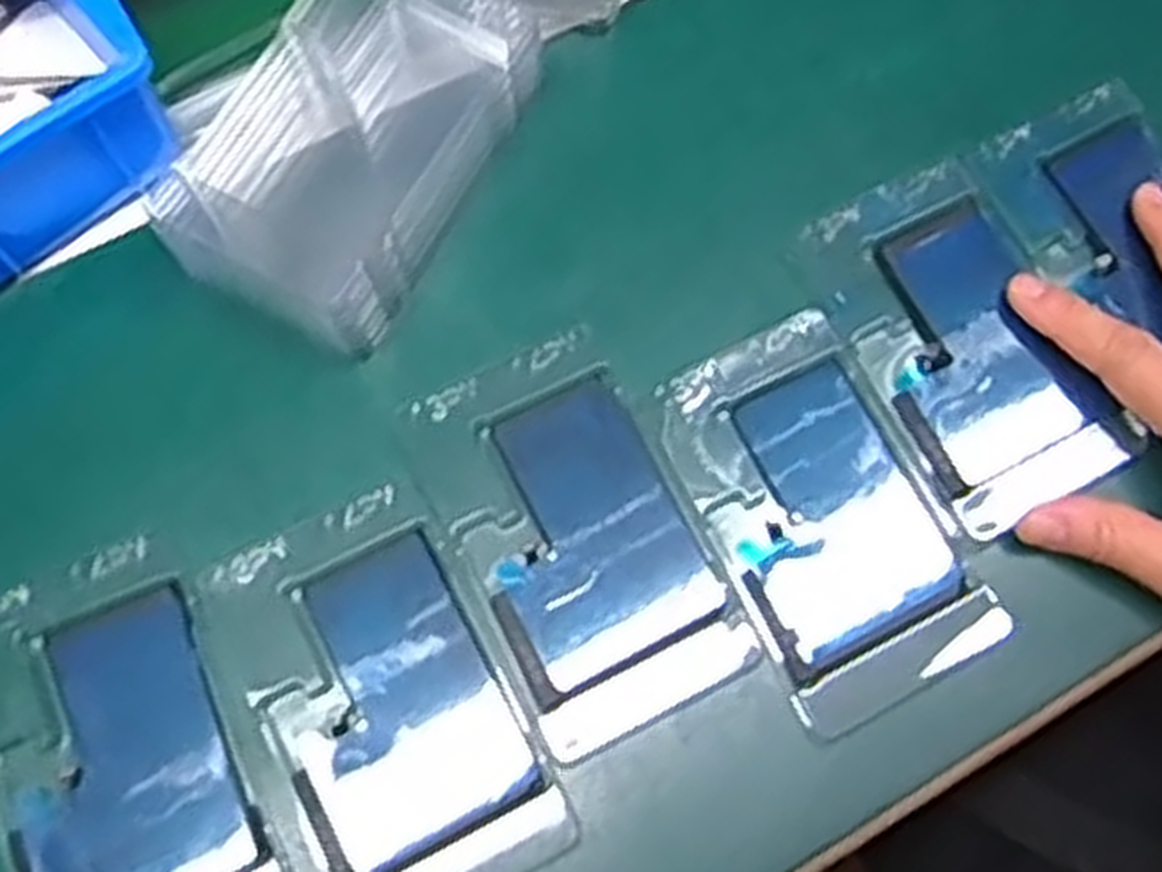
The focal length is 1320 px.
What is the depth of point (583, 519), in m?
0.421
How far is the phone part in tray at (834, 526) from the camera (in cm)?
43.5
